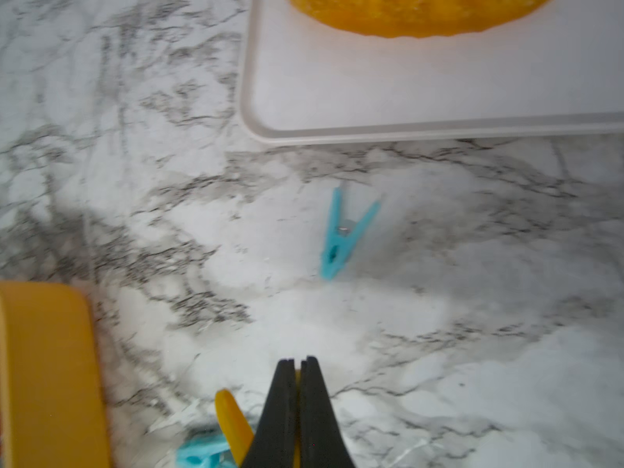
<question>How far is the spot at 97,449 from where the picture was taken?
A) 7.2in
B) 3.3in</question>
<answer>A)</answer>
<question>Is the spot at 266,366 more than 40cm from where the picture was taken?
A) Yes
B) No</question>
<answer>B)</answer>
